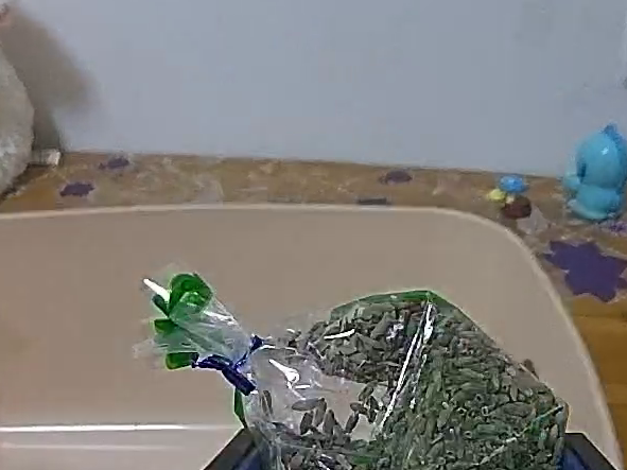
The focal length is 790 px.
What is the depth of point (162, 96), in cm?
64.9
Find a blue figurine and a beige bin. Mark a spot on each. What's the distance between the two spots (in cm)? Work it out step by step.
Blue figurine: at (599, 176), depth ≈ 57.6 cm
Beige bin: at (22, 315), depth ≈ 33.7 cm
Gap in the image plane ≈ 33.1 cm
Depth gap = 57.6 − 33.7 = 23.9 cm
Straight-line distance = √(gap in the image plane² + depth gap²) = √(33.1² + 23.9²) = 40.8 cm
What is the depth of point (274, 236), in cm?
33.3
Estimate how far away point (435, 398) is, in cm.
12.8
